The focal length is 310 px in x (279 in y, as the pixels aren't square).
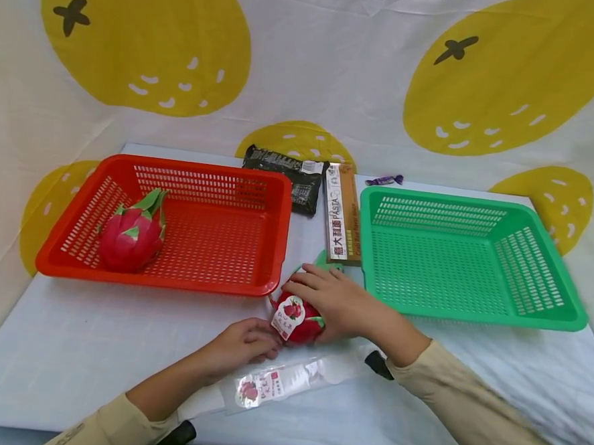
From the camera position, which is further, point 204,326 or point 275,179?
point 275,179

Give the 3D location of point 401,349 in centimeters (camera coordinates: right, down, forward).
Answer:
(12.2, 16.5, 36.5)

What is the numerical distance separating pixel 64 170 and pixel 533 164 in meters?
0.95

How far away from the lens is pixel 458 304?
58.0 centimetres

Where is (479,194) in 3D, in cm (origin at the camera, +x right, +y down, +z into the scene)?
(45.1, -7.8, 76.4)

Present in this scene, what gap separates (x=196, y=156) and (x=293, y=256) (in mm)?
370

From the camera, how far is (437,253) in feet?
2.13

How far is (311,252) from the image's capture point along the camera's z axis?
0.62 meters

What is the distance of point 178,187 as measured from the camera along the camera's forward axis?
629 millimetres

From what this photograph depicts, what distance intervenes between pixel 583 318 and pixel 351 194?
44.3 centimetres

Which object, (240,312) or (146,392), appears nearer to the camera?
(146,392)

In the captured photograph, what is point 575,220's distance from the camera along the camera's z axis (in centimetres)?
66.8

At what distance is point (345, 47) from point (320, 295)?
1.498 ft

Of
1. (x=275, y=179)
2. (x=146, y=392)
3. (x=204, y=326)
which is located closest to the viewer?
(x=146, y=392)

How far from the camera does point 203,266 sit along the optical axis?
574mm

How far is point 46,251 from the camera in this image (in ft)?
1.45

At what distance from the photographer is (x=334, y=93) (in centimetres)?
59.8

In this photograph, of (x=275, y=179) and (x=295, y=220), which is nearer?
(x=275, y=179)

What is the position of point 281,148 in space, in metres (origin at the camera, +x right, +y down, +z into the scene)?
(-0.036, -0.196, 0.729)

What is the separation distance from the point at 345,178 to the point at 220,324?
16.85 inches

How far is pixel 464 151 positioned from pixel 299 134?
36.4 cm

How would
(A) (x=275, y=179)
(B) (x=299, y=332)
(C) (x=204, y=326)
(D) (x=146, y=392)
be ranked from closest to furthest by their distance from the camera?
(D) (x=146, y=392), (B) (x=299, y=332), (C) (x=204, y=326), (A) (x=275, y=179)

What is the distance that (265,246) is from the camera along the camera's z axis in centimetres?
56.6
